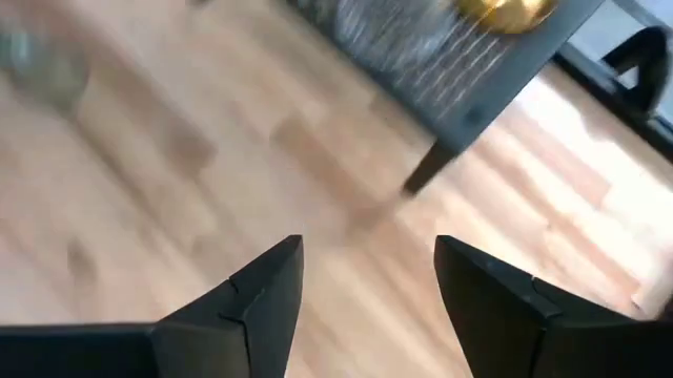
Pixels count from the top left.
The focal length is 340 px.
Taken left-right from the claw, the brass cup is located 0.091 meters right.
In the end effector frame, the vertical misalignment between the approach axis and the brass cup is 0.083 meters up.
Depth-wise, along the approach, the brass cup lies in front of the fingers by 0.135 meters.
